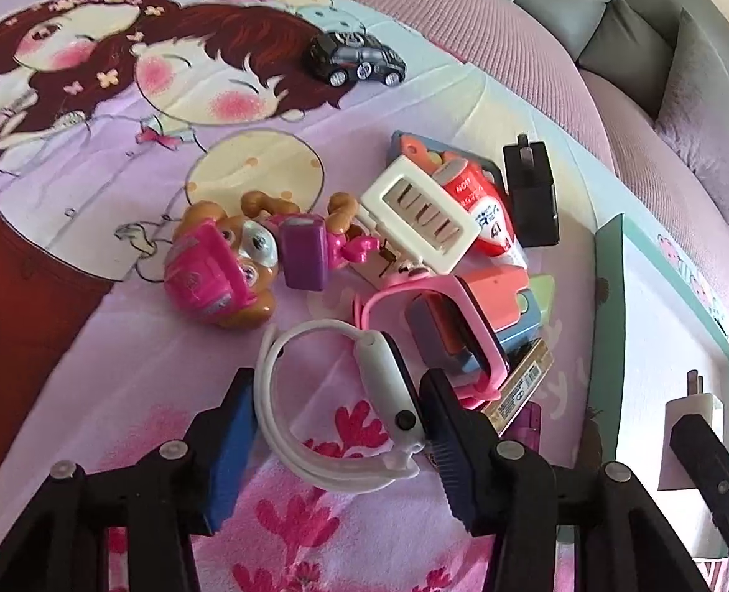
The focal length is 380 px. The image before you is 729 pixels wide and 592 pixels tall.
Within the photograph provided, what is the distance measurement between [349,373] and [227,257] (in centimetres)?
6.8

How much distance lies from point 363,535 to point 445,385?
0.07 m

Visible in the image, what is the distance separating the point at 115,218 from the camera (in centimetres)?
13.2

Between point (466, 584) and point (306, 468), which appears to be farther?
point (466, 584)

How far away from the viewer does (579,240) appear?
0.25 m

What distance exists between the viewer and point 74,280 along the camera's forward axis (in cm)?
11.6

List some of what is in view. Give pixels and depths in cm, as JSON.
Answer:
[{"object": "tray", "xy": [609, 288], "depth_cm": 21.6}]

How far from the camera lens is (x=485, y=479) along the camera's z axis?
7.2 cm

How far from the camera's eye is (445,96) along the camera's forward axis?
0.26 metres

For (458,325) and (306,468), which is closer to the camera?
(306,468)

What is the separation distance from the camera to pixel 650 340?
9.58 inches

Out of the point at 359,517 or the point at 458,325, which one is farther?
the point at 458,325

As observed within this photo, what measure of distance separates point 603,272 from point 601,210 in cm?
8.9

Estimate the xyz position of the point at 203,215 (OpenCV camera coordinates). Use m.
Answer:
(-0.056, -0.028, 0.121)

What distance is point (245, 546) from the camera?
0.348 ft

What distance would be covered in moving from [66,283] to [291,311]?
0.09m

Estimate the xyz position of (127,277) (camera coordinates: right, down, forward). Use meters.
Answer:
(-0.090, -0.006, 0.126)

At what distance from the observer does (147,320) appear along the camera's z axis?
0.12 meters
